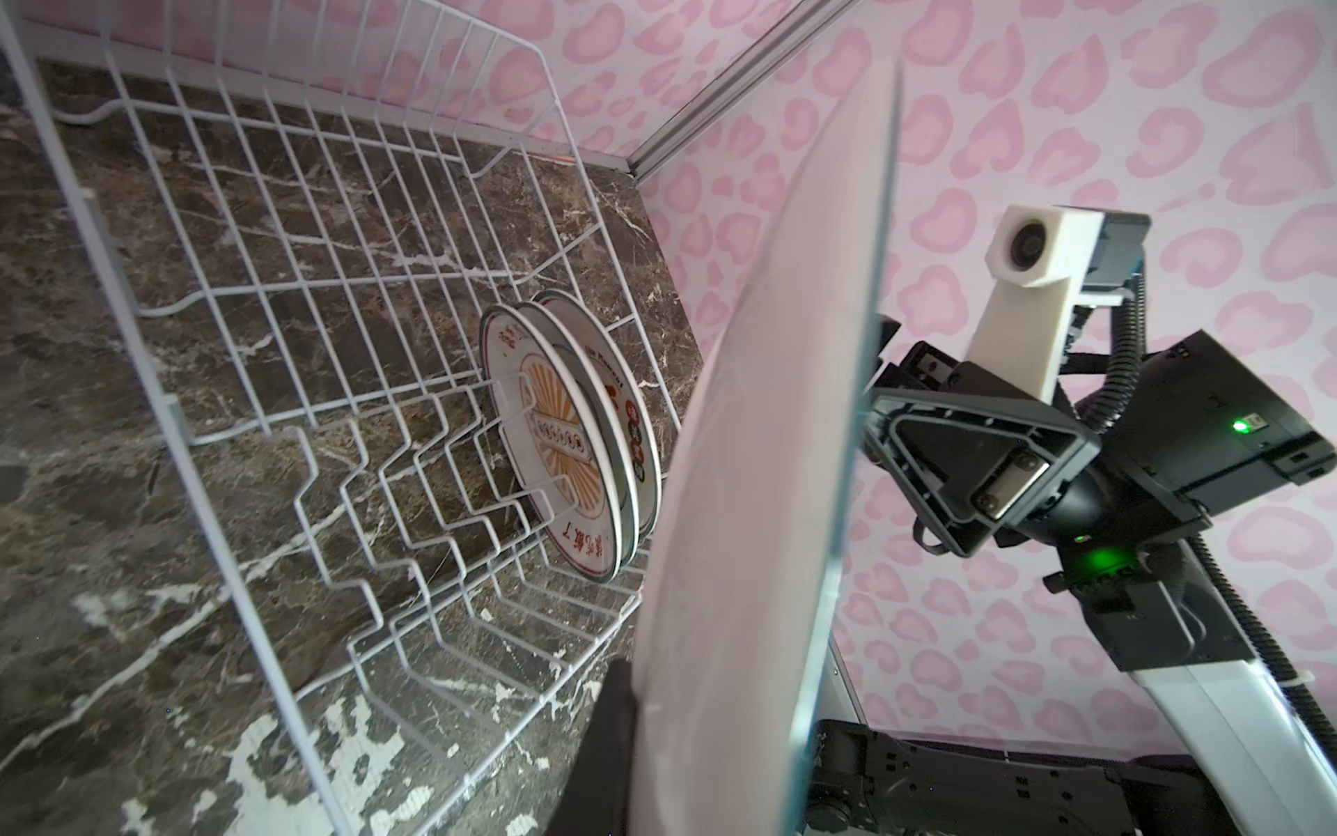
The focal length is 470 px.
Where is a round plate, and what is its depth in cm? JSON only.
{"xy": [550, 442], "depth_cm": 35.0}
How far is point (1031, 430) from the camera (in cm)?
18.5
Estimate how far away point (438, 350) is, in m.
0.403
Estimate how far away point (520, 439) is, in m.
0.398
